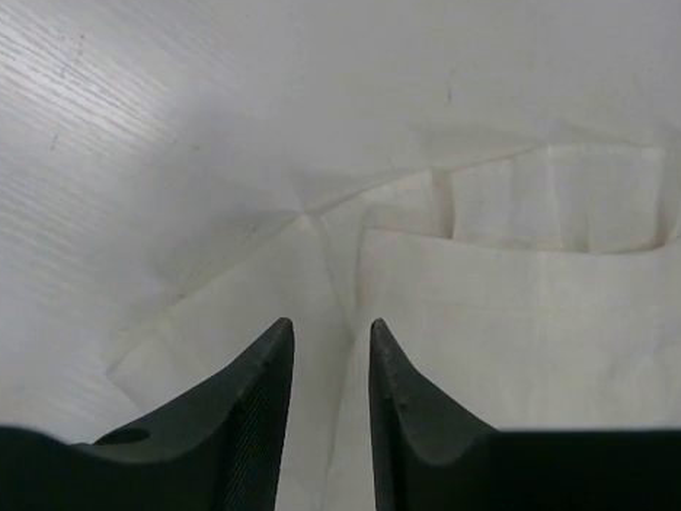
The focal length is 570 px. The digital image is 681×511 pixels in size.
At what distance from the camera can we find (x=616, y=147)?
32.3 centimetres

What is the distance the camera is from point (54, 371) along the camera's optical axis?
0.856 ft

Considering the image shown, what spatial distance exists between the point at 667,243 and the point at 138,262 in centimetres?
29.2

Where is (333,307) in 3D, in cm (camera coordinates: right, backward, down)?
(-0.3, -29.2, 2.7)

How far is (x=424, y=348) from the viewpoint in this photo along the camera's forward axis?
0.998 feet

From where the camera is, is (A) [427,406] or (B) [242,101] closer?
(A) [427,406]

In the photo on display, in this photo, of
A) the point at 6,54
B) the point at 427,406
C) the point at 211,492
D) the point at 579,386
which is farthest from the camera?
the point at 579,386

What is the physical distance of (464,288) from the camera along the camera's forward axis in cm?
30.5

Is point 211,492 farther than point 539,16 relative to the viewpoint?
No

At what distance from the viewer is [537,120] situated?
30.7cm

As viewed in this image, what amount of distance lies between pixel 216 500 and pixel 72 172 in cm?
21.7

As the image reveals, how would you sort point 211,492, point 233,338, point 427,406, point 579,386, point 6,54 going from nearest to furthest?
point 211,492 < point 427,406 < point 6,54 < point 233,338 < point 579,386

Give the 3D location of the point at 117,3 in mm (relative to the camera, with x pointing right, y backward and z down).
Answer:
(-95, -245, -107)

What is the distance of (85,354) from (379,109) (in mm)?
181

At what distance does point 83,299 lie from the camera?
0.26m

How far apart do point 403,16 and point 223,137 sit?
4.17 inches

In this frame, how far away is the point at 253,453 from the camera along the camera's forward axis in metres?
0.10

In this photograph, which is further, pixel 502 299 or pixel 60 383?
pixel 502 299

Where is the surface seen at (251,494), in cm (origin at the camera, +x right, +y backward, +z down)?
(-1.5, -9.3, 3.9)

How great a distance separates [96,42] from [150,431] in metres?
0.22

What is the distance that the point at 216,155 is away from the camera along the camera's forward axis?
10.45 inches

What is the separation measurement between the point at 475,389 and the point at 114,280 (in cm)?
19.4

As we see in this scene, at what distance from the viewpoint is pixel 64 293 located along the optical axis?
25.7 centimetres
